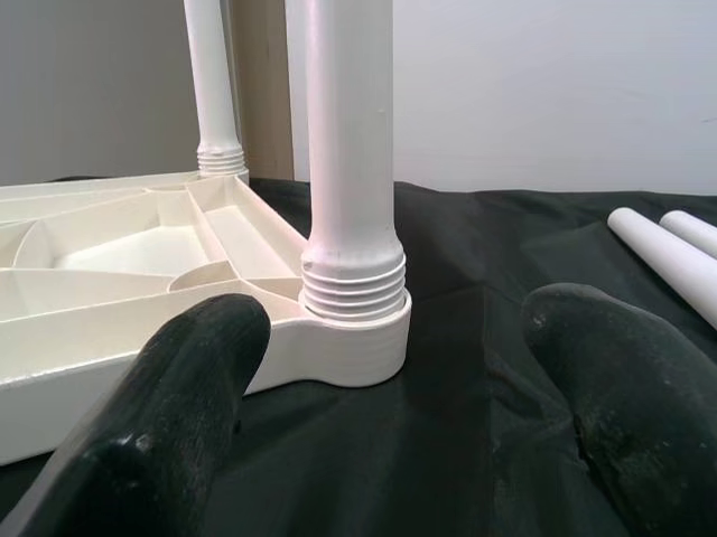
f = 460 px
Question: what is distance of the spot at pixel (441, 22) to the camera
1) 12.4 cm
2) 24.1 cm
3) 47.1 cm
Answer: 3

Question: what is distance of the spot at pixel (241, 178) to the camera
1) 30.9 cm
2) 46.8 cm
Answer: 2

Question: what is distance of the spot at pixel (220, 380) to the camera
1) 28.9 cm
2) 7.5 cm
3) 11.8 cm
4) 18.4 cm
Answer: 2

